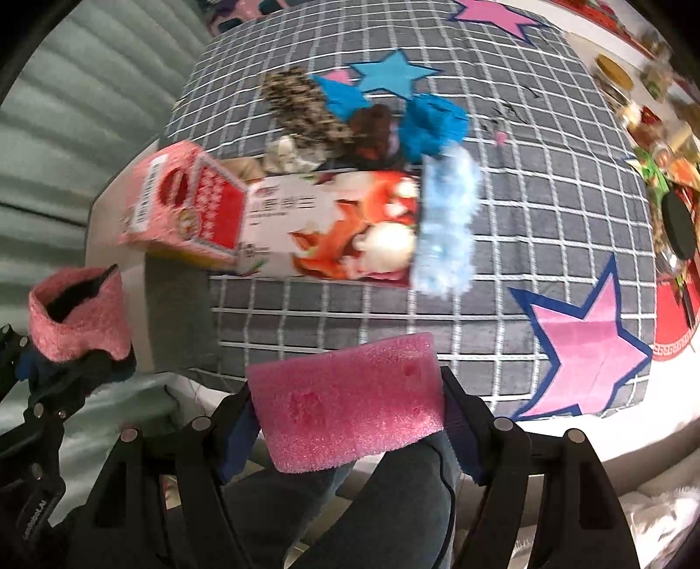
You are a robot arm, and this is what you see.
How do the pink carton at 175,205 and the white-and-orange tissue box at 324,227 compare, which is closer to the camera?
The pink carton

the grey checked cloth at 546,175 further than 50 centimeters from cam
No

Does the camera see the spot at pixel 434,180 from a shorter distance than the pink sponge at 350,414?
No

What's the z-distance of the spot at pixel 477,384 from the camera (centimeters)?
Around 22.4 centimeters

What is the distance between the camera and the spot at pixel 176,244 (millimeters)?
Around 154 millimeters

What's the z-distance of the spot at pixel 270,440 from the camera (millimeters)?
Around 85 millimeters

